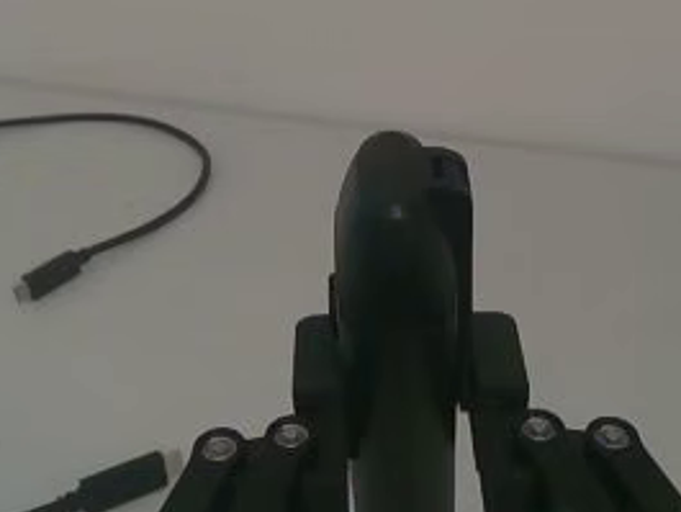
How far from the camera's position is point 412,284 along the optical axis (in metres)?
0.15

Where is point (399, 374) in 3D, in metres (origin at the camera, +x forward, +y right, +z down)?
(0.160, 0.009, 0.018)

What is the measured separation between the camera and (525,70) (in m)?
0.63

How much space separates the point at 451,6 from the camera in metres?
0.62

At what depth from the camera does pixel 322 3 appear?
64.8 centimetres

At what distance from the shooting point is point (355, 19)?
64.6cm

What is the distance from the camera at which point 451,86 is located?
0.65 metres

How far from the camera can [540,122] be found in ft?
2.11

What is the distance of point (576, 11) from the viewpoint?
0.60 metres

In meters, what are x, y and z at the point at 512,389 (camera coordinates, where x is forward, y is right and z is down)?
(0.159, 0.027, 0.020)

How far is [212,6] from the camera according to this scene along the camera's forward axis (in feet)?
2.21
